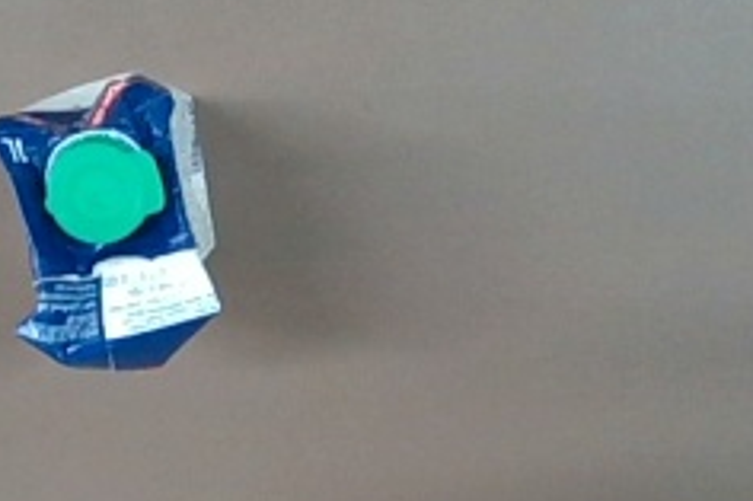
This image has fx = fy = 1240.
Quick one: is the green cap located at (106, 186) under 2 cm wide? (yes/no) no
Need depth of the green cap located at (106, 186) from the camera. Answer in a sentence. The camera is 36.5 cm from the green cap located at (106, 186).
